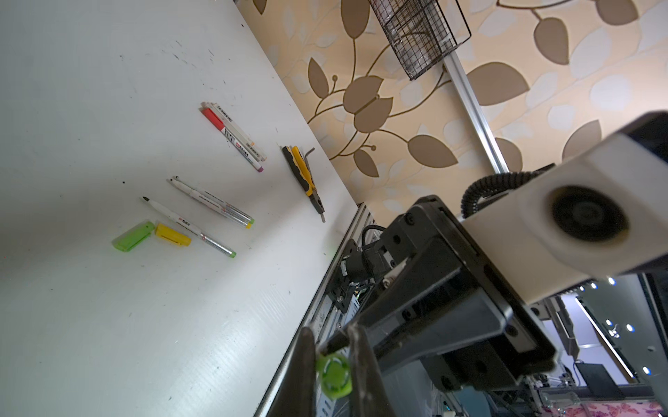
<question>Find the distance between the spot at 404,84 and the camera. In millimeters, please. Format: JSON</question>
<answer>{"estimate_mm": 661}</answer>
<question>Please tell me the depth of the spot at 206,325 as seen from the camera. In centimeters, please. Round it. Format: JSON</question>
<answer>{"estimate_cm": 30}</answer>
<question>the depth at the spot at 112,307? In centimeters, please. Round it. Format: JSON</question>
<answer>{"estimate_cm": 24}</answer>
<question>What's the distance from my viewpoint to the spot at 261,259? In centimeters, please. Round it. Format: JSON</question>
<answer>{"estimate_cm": 40}</answer>
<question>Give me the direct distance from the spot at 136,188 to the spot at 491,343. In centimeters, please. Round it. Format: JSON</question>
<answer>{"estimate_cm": 38}</answer>
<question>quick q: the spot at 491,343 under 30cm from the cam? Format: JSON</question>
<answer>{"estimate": true}</answer>
